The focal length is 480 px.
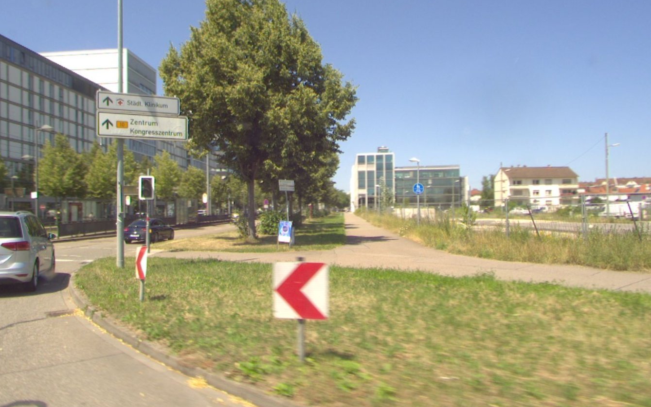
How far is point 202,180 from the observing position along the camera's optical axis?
5465 centimetres

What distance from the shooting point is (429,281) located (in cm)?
1032

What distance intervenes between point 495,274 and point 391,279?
122 inches

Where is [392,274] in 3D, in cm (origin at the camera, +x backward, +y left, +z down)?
(-1176, -161, 164)

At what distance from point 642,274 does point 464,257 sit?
523 cm

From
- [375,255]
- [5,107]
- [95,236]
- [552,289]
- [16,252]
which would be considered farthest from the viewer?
[5,107]

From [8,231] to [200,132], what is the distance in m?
14.1

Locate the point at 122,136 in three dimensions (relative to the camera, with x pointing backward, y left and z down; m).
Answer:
(-13.23, 5.79, -1.83)

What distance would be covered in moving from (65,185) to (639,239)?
155ft

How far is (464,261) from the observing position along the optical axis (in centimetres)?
1519

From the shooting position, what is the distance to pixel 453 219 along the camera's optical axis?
83.8 ft

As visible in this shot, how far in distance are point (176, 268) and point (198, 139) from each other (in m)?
14.9

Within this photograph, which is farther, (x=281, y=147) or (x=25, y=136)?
(x=25, y=136)

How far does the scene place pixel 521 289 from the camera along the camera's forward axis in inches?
381

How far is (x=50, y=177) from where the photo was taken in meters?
46.5

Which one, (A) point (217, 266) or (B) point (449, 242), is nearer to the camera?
(A) point (217, 266)

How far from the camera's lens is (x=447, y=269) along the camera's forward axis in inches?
534

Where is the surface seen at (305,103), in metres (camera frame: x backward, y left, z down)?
(-24.93, 1.08, -5.01)

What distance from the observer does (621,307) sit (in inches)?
308

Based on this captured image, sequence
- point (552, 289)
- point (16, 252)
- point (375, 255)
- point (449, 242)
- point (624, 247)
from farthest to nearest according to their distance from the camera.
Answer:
point (449, 242), point (375, 255), point (624, 247), point (552, 289), point (16, 252)

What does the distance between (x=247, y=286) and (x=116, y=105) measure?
704 centimetres

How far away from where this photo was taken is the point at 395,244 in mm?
23643
